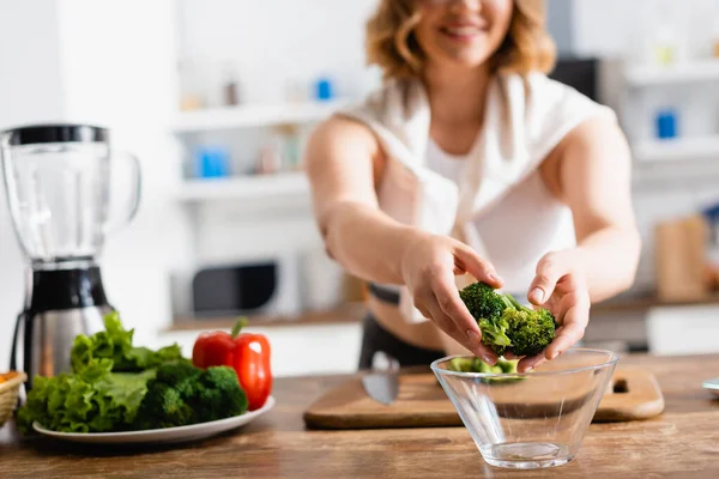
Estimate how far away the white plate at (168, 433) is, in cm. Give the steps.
Endpoints: (35, 431), (274, 404)
Actual span ≈ 28.9 cm
Span in the image = √((274 - 35)² + (431 - 404)²) = 241 px
Focal length ≈ 860 px
Distance = focal length · actual span / span in the image = 860 · 28.9 / 241 = 103.1 cm
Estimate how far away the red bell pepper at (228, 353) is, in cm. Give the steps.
Endpoints: (198, 336), (269, 396)
Actual span ≈ 13.0 cm
Span in the image = √((269 - 198)² + (396 - 336)²) = 93 px
Distance = focal length · actual span / span in the image = 860 · 13.0 / 93 = 120.2 cm
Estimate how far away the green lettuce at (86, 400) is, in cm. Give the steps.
Endpoints: (18, 421), (154, 369)
Actual span ≈ 18.1 cm
Span in the image = √((154 - 18)² + (421 - 369)²) = 146 px
Distance = focal length · actual span / span in the image = 860 · 18.1 / 146 = 106.6 cm
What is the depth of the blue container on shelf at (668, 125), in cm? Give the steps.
Endpoints: (666, 108), (666, 139)
Actual span ≈ 12.5 cm
Span in the image = 139 - 108 = 31 px
Distance = focal length · actual span / span in the image = 860 · 12.5 / 31 = 346.8 cm
